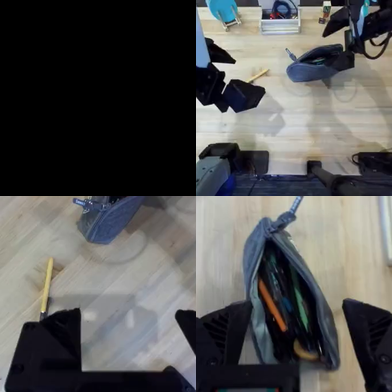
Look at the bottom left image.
depth to the tan-yellow pen at (46, 288)	16.5 in
depth to the spot at (66, 232)	17.2 in
the spot at (191, 303) camera depth	17.4 in
direct distance the tan-yellow pen at (46, 288)–the spot at (97, 203)	7.3 in
deeper object, the spot at (97, 203) vs the spot at (156, 232)	The spot at (156, 232)
camera depth of the spot at (99, 294)	17.0 in
the spot at (169, 324) distance from lens	17.2 in
